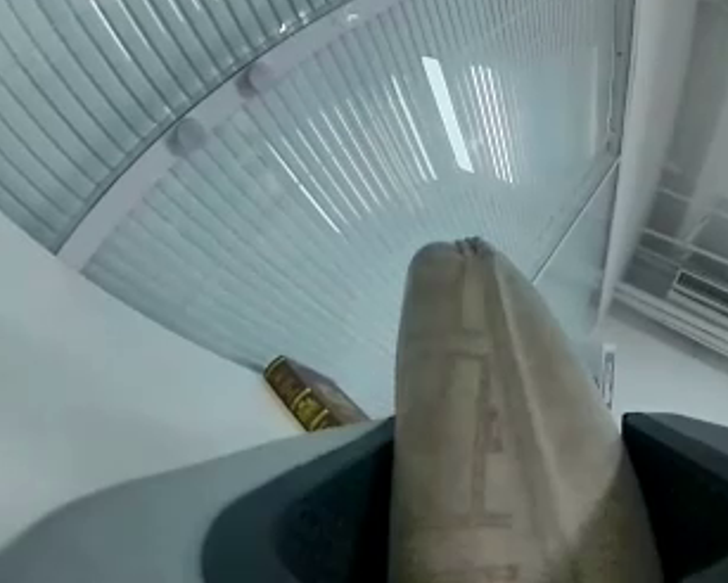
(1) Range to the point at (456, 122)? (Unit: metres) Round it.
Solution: 0.64m
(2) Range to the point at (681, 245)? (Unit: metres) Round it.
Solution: 2.48m
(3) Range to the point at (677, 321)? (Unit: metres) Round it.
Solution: 2.58m
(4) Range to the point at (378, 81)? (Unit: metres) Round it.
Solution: 0.51m
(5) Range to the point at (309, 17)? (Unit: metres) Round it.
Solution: 0.40m
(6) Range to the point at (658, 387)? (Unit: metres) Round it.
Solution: 2.69m
